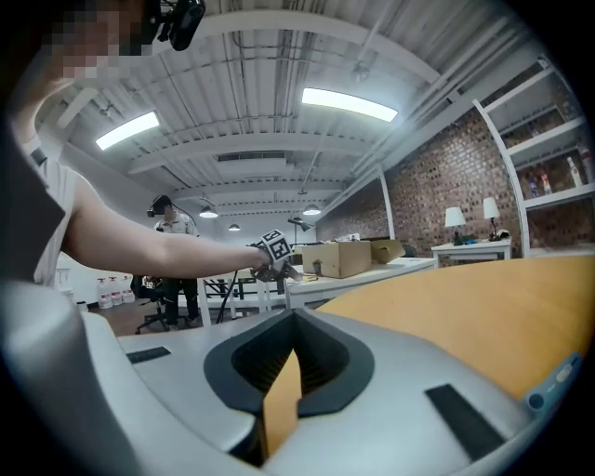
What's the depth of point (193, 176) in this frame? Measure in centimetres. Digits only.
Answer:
302
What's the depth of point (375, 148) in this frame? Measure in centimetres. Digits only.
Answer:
216
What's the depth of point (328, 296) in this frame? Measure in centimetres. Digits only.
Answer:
47
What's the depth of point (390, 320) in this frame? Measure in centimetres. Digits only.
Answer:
21
